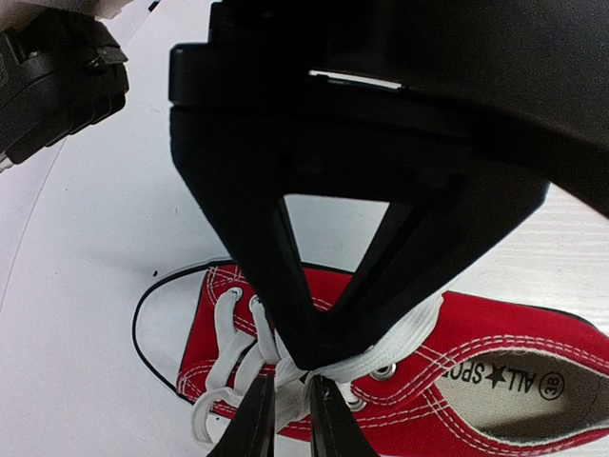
1. What's the distance to pixel (265, 425) from the camera position?
about 7.0cm
2. Estimate depth: pixel (517, 343).
about 8.2cm
3. quick q: pixel (96, 165) under 82cm from the cam?
yes
4. What's the depth of pixel (456, 429) in this frame?
about 8.2cm
5. Judging by depth only, is pixel (159, 31) nearer to the viewer than pixel (420, 418)?
no
6. From pixel (517, 343), how far is pixel (96, 165)?
about 41.4cm
